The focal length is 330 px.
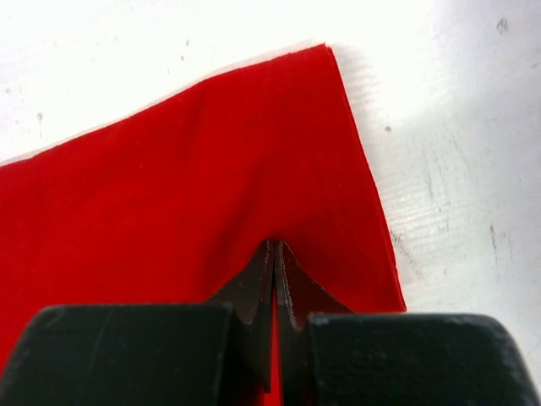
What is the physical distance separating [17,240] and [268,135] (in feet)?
0.428

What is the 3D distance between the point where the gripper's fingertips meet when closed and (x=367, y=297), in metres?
0.049

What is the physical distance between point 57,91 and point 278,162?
0.098 meters

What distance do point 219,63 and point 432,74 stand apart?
84 mm

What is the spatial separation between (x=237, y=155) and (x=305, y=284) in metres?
0.068

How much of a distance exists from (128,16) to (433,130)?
0.131 metres

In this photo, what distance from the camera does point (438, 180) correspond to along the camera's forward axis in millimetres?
141

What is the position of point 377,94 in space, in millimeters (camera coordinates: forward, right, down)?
(133, 40, -46)

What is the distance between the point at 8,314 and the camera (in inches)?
6.54

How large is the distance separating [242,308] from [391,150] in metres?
0.096

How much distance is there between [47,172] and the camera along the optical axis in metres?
0.148

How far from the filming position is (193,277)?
156 mm

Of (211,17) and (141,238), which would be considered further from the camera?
(141,238)

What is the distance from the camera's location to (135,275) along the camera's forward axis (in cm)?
15.8

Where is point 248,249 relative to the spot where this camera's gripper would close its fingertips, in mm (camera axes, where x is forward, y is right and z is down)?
(3, -12, 1)

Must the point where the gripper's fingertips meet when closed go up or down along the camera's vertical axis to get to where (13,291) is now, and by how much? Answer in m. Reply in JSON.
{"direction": "down", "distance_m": 0.023}

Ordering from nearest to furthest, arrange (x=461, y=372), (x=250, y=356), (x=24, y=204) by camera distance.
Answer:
1. (x=461, y=372)
2. (x=250, y=356)
3. (x=24, y=204)

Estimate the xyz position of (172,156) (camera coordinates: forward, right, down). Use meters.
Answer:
(0.143, -0.045, -0.023)

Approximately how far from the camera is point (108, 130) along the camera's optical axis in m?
0.141

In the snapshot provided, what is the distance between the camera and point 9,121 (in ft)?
0.471

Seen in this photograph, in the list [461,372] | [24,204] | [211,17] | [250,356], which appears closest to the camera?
[461,372]

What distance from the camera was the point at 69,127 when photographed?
143 mm

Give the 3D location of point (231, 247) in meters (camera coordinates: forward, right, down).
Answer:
(0.153, -0.021, 0.018)

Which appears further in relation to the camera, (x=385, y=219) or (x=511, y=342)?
(x=385, y=219)

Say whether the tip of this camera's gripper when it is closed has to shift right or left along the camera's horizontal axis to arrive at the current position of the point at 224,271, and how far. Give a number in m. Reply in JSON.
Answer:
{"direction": "left", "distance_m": 0.023}

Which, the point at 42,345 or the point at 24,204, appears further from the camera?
the point at 24,204

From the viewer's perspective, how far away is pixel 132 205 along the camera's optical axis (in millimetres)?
150
